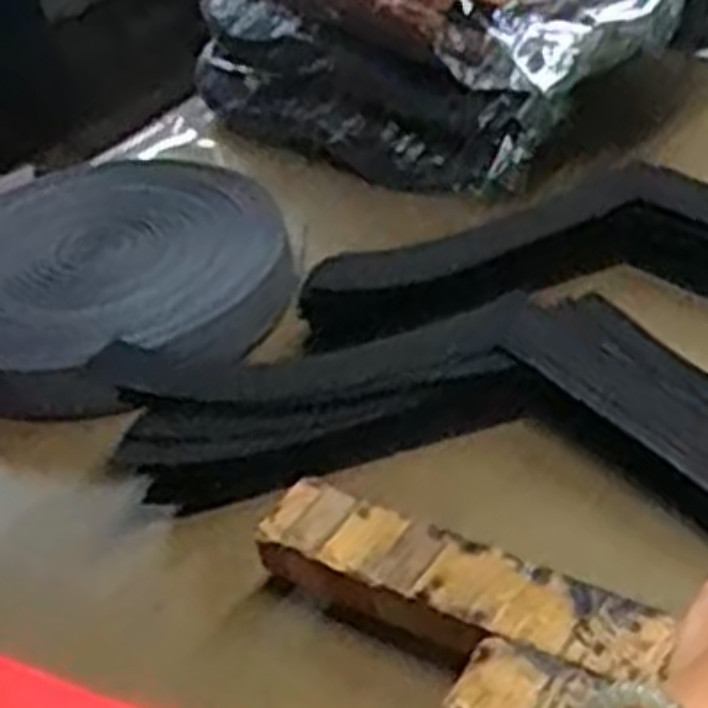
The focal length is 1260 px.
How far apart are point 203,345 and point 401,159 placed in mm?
191

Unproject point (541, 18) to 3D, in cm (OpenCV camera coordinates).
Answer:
(10.2, -18.1, 68.1)

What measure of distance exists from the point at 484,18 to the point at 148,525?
0.326 metres

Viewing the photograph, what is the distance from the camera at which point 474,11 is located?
691mm

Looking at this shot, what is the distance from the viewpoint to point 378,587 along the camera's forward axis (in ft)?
1.597

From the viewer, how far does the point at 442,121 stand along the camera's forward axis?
29.95 inches

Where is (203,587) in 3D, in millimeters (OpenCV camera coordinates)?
(-65, 102, 553)

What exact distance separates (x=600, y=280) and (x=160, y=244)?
24.6 cm

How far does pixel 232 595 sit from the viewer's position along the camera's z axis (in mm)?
546

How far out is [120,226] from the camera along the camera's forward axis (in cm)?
72.4

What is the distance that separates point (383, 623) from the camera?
497mm

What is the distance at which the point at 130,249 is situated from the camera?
0.703m

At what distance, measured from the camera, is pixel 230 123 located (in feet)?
2.889

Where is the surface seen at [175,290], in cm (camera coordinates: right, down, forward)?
(-9.3, -3.3, 67.9)

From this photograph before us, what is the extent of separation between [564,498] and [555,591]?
10.3 cm

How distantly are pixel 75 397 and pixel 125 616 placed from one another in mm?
152

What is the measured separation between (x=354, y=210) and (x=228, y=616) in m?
0.338

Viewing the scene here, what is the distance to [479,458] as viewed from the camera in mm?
586
